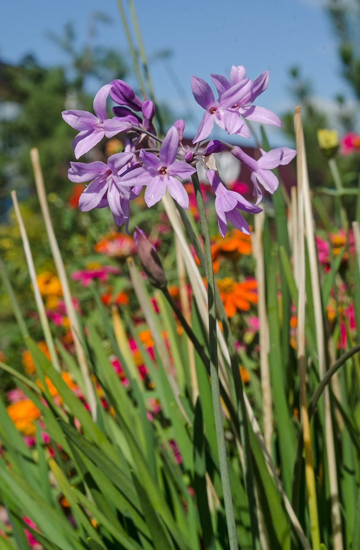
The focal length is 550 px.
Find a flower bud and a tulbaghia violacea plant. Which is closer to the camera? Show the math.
Flower bud: at (150, 260), depth ≈ 26.0 cm
Tulbaghia violacea plant: at (172, 149), depth ≈ 21.1 cm
Comparison: 21.1 < 26.0
Closer: tulbaghia violacea plant
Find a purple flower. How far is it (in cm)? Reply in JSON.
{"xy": [162, 172], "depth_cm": 21.7}
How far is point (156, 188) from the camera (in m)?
0.211
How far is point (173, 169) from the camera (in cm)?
21.2
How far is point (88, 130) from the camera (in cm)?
22.9
